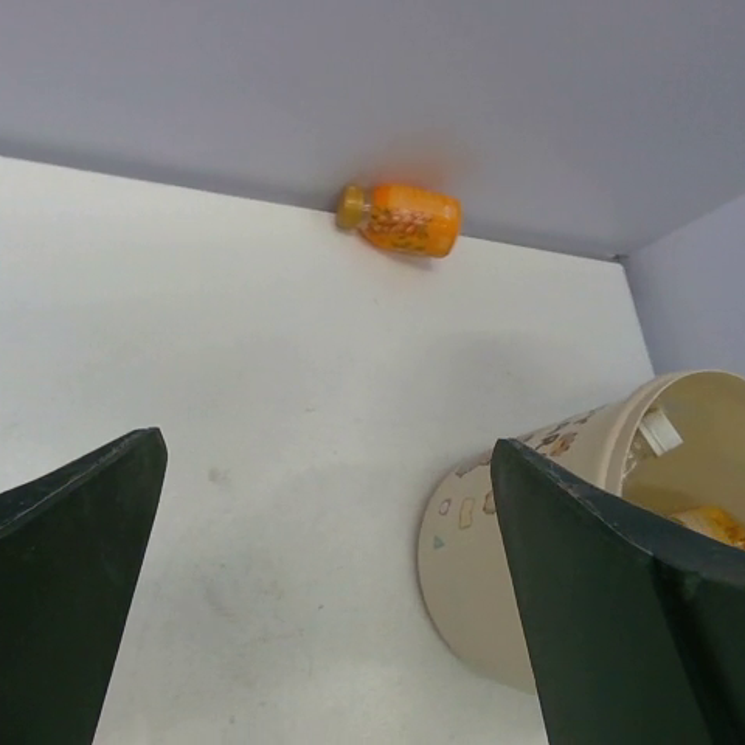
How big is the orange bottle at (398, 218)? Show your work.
Physical span ≈ 11.8 cm
Edge pixels: (339, 209), (458, 227)
Apparent span = √((458 - 339)² + (227 - 209)²) = 120 px
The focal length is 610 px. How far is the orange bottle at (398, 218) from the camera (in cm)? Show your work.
Depth = focal length × physical span / apparent span = 610 × 11.8 / 120 = 60.0 cm
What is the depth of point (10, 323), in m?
0.433
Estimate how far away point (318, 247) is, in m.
0.596
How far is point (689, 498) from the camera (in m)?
0.496
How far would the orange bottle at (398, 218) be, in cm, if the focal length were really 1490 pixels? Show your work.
Depth = focal length × physical span / apparent span = 1490 × 11.8 / 120 = 146.5 cm
